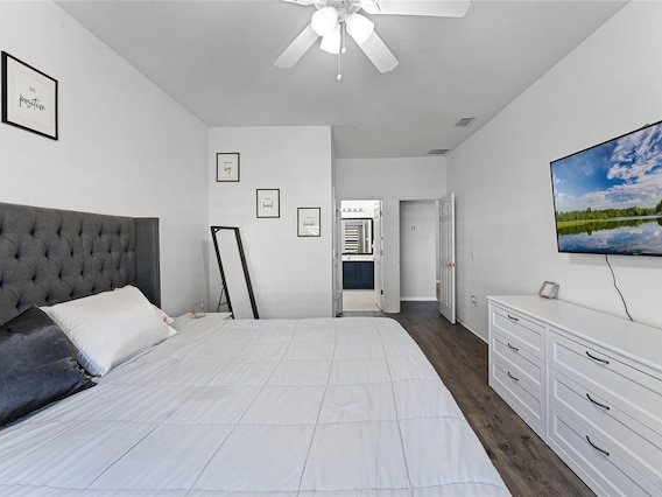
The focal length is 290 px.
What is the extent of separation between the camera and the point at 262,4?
1.78 meters

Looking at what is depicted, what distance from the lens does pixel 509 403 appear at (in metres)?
2.25

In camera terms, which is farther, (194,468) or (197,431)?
(197,431)

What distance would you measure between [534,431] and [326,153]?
337cm

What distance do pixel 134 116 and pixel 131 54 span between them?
17.4 inches

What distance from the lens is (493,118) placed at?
3407mm

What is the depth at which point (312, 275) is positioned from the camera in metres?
3.78

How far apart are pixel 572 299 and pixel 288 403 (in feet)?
7.46

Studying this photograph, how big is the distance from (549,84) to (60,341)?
367cm

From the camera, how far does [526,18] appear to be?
182 centimetres

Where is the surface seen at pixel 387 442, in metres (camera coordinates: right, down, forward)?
(0.17, 0.59, 0.89)

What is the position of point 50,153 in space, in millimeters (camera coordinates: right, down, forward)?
(-1624, -553, 1790)

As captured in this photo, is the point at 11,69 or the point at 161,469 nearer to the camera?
the point at 161,469

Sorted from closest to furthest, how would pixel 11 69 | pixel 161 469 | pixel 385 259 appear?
pixel 161 469, pixel 11 69, pixel 385 259

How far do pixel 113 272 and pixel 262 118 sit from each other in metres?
2.29

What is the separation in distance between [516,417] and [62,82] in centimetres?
379

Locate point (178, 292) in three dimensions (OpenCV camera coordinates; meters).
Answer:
(-1.56, 0.45, 3.12)

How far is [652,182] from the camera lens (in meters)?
1.49

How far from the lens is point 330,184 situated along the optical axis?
12.5ft

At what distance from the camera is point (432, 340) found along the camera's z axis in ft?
12.7

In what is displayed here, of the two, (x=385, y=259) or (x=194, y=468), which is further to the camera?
(x=385, y=259)

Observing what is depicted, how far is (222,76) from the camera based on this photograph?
260cm

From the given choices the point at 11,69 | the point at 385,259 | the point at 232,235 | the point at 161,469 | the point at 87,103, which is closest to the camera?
the point at 161,469
